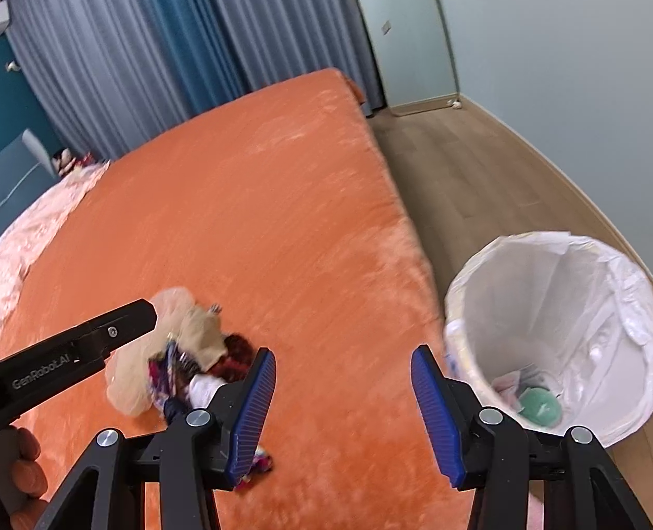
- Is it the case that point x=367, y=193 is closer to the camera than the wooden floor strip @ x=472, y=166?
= Yes
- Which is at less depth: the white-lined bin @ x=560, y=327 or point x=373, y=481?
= point x=373, y=481
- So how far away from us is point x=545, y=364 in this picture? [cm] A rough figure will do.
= 40
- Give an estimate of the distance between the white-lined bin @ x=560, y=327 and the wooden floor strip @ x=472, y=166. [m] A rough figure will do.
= 1.13
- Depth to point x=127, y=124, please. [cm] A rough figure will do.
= 182
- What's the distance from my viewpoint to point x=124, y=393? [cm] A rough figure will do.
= 30
